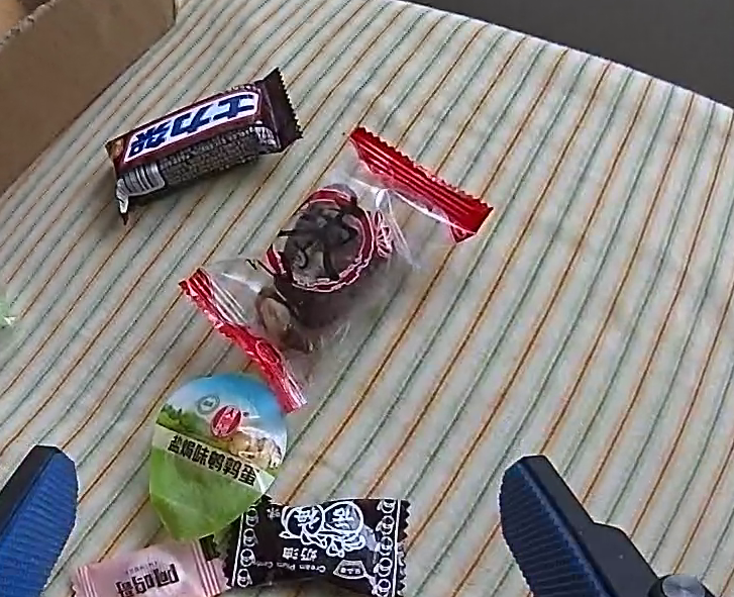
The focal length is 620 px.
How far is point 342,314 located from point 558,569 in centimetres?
10.2

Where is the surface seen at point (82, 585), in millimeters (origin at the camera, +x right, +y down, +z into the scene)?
(-85, 89, 162)

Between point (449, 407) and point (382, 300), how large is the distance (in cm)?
4.1

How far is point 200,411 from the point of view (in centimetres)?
17.2

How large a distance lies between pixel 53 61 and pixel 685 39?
0.646 meters

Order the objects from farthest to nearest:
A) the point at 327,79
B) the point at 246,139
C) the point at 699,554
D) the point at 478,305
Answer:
1. the point at 327,79
2. the point at 246,139
3. the point at 478,305
4. the point at 699,554

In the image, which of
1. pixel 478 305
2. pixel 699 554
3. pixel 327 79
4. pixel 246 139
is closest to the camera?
pixel 699 554

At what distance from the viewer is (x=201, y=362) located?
19.7 centimetres

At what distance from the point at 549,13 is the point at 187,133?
24.03 inches

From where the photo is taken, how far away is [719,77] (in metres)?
0.608

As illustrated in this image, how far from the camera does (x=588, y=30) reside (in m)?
0.662

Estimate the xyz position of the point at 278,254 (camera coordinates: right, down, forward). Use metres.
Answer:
(-0.025, -0.013, 0.178)

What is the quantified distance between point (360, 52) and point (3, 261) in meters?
0.175

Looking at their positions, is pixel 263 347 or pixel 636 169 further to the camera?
pixel 636 169

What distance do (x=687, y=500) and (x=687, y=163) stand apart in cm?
12.0

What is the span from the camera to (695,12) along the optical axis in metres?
0.557

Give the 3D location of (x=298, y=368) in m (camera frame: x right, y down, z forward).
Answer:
(-0.020, 0.021, 0.184)

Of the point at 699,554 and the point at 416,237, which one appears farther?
the point at 416,237

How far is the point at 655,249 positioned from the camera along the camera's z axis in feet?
0.635

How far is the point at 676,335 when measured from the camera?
180 mm

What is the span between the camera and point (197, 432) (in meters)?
0.168

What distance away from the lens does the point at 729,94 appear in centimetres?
61.7

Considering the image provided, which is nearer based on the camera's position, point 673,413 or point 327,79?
point 673,413
